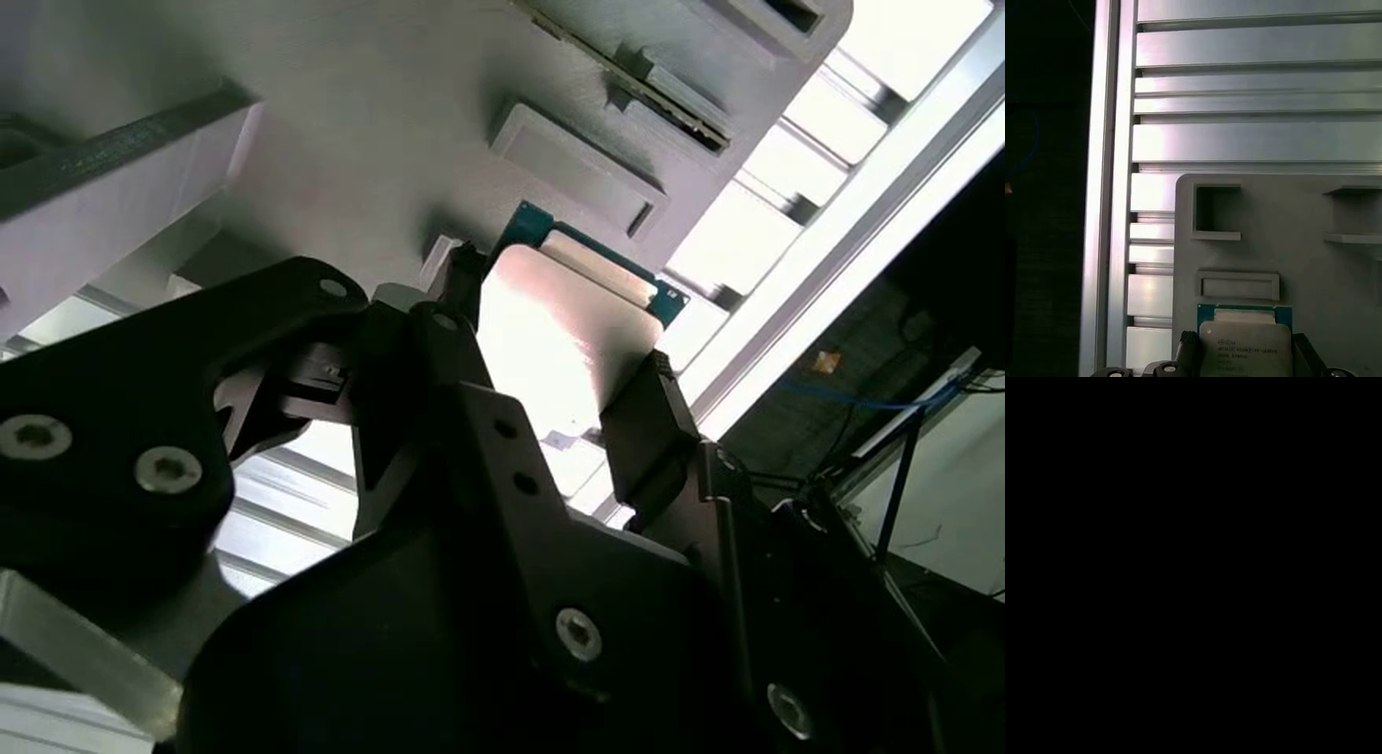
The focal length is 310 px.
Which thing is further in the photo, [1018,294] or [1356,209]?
[1018,294]

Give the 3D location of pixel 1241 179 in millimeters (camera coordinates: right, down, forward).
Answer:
(36, -7, 234)

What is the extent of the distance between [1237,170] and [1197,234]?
0.073 meters

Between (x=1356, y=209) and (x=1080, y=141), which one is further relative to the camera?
(x=1080, y=141)

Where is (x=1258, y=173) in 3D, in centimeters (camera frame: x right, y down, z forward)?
(5.0, -1.2, 24.1)

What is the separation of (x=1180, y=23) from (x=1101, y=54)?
0.071 metres

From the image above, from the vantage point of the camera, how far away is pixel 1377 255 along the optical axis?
0.219 m

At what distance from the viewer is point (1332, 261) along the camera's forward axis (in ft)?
0.725

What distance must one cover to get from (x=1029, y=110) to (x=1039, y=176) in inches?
9.86

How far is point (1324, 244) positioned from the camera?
223mm

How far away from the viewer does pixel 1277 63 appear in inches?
9.70

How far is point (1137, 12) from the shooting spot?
0.262 m

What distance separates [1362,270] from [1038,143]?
115.9cm

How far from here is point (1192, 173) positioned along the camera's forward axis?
24.0 cm

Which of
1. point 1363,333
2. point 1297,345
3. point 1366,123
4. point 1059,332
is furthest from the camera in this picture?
point 1059,332

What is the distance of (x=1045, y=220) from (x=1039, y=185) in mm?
130

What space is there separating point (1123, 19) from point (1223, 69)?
0.096 m

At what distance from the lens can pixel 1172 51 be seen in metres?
0.256

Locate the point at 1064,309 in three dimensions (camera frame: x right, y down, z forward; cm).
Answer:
(-44.6, 41.6, 105.5)

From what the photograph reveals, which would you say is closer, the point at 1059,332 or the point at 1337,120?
the point at 1337,120

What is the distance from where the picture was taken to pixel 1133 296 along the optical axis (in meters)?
0.239

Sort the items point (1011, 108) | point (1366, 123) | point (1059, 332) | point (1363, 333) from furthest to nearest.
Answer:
point (1011, 108) → point (1059, 332) → point (1366, 123) → point (1363, 333)

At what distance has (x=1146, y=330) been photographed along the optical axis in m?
0.235
